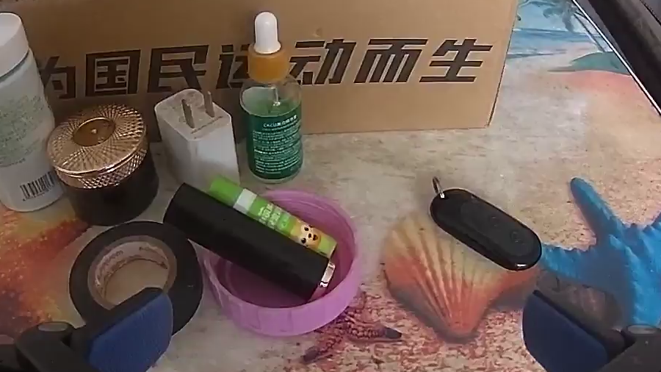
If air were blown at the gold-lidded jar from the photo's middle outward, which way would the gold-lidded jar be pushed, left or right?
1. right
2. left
2
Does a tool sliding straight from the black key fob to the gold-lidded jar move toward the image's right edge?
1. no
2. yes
1
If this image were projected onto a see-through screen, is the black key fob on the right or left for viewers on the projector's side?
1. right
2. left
1
